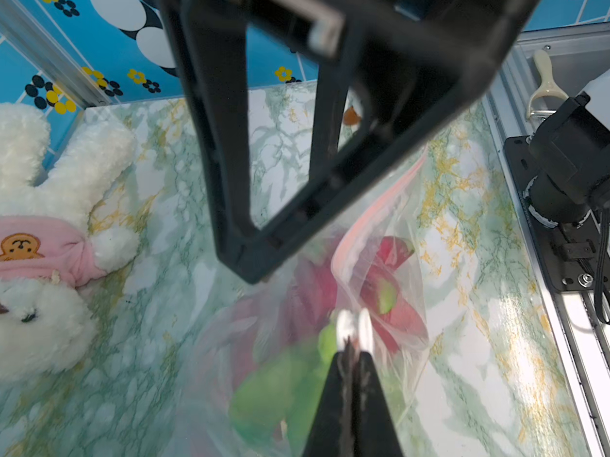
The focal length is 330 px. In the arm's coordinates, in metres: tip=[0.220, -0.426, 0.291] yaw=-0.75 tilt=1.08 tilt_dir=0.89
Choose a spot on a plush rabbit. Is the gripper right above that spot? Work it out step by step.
Plush rabbit: pixel (5, 326)
Spot straight below the gripper: (383, 409)
Offset right in the image ≈ -0.365 m
Offset up in the image ≈ 0.065 m
Image right, in the arm's axes = (cos(yaw), sin(yaw)) = (cos(-0.75), sin(-0.75)) = (0.732, -0.682)
Image up, in the arm's axes = (-sin(yaw), cos(yaw)) = (0.682, 0.732)
Move = offset right · image right + offset up · image up = -0.365 · (0.732, -0.682) + 0.065 · (0.682, 0.732) = (-0.223, 0.297) m
Goal = tip + move = (0.220, -0.426) + (-0.223, 0.297) = (-0.003, -0.129) m
Distance to move = √((-0.223)² + 0.297²) = 0.371 m
Lined up (within 0.02 m)? 0.371 ≥ 0.02, so no
